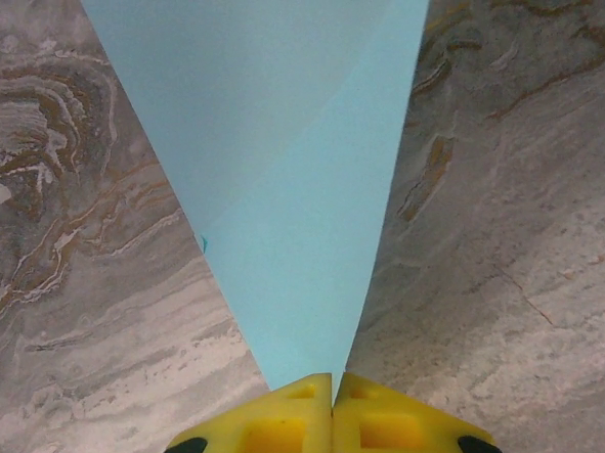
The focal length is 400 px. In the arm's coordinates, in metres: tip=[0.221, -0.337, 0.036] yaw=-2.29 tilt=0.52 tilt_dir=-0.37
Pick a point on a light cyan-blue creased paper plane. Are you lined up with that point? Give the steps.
Light cyan-blue creased paper plane: pixel (270, 102)
Spot straight below the gripper: (343, 375)
Gap right in the picture ≈ -0.020 m
Gap up in the picture ≈ 0.078 m
Picture right, in the arm's axes = (cos(yaw), sin(yaw)) = (cos(-2.29), sin(-2.29)) = (-0.659, -0.752)
Picture up, in the arm's axes = (-sin(yaw), cos(yaw)) = (0.752, -0.659)
Move = gap right × picture right + gap up × picture up = -0.020 × (-0.659, -0.752) + 0.078 × (0.752, -0.659) = (0.072, -0.036) m
New position = tip + move = (0.221, -0.337) + (0.072, -0.036) = (0.293, -0.373) m
Length of the move = √(0.072² + (-0.036)²) = 0.080 m
Lined up (within 0.02 m)? 0.080 ≥ 0.02, so no
